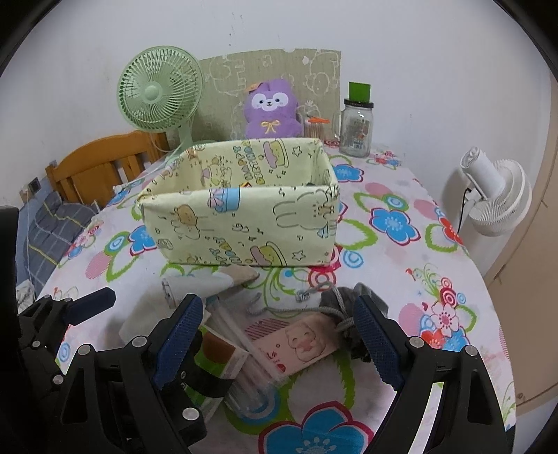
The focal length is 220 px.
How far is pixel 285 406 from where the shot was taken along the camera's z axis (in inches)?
5.06

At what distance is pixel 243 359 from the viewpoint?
0.136 m

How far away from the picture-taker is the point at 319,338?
0.164 metres

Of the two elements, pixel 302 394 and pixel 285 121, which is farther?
pixel 285 121

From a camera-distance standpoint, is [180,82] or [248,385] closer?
[248,385]

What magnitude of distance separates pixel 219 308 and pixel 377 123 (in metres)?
0.632

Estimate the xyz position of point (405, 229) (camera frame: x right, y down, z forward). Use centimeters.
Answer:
(18.4, -1.3, 27.0)

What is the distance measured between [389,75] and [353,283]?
0.595 metres

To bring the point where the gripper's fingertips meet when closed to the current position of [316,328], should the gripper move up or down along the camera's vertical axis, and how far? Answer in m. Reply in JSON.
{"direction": "down", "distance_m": 0.040}

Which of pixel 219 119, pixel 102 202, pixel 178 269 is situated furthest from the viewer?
pixel 102 202

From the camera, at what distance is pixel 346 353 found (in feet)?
0.519

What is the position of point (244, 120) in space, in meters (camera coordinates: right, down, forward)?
(-0.097, -0.354, 0.567)

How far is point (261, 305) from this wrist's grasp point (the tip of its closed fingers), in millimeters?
79

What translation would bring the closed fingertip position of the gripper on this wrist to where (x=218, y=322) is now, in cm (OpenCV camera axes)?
(-5.2, 3.5, 4.1)

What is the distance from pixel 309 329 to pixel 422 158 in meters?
0.691

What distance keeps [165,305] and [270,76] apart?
598 millimetres

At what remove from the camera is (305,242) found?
201 mm

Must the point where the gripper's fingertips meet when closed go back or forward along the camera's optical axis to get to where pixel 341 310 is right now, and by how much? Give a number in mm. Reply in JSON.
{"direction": "forward", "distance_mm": 26}

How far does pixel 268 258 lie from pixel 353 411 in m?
0.166

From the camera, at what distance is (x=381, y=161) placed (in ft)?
1.493

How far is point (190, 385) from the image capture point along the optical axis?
0.373ft

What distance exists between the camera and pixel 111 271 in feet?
0.780

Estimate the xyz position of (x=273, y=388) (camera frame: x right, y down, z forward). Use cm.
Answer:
(-0.3, 11.8, 14.0)

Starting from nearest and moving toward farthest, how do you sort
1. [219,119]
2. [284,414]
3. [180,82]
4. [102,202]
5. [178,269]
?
1. [284,414]
2. [178,269]
3. [180,82]
4. [219,119]
5. [102,202]

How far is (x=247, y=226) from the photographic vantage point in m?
0.189

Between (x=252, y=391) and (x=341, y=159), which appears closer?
(x=252, y=391)

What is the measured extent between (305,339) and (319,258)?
8.5 centimetres
